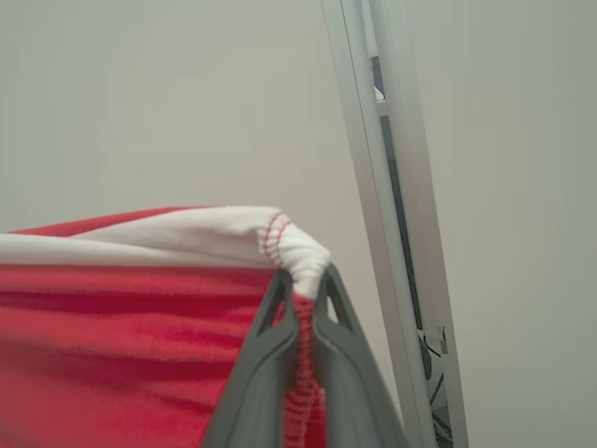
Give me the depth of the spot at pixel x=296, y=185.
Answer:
0.447 m
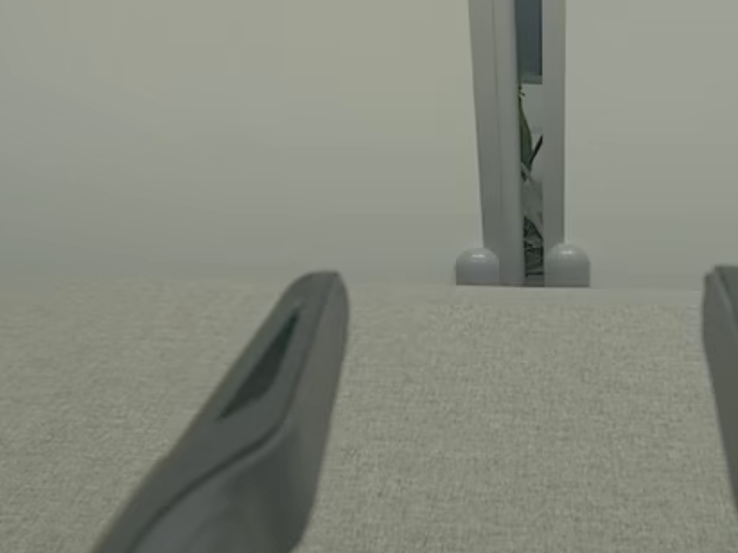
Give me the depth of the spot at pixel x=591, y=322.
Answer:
0.419 m
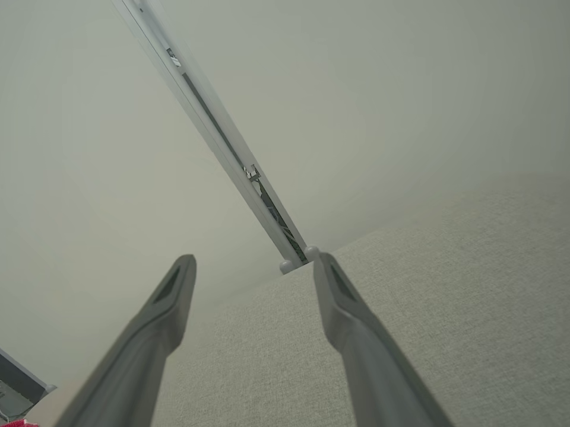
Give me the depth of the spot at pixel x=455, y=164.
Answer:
0.719 m
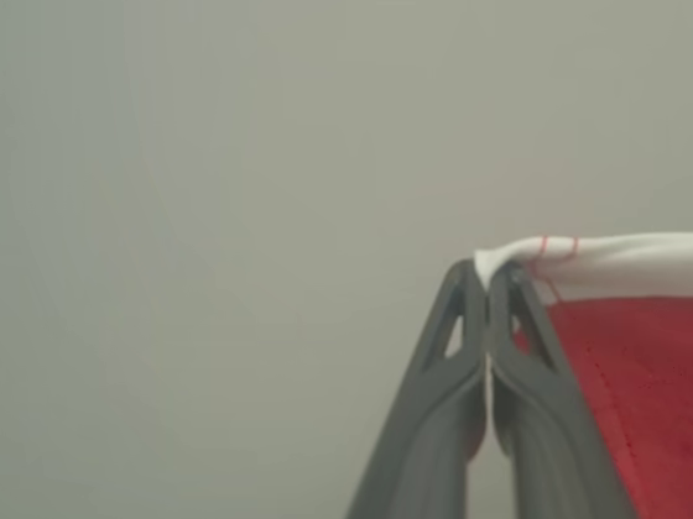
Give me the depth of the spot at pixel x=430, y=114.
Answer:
0.378 m
